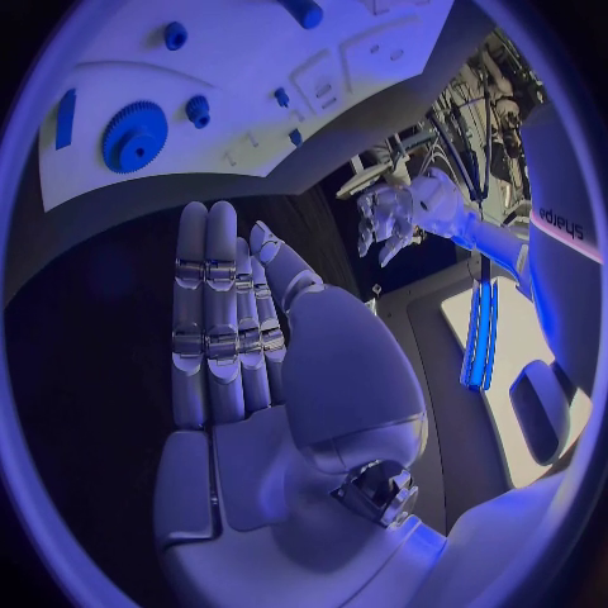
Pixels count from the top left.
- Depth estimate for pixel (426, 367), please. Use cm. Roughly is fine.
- 143cm.
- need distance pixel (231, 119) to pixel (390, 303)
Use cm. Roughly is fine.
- 289cm.
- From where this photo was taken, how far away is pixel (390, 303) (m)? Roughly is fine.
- 2.56m.
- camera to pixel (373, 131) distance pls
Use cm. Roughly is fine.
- 38cm.
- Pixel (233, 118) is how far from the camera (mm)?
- 147mm.
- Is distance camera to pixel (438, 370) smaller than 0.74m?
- Nope.
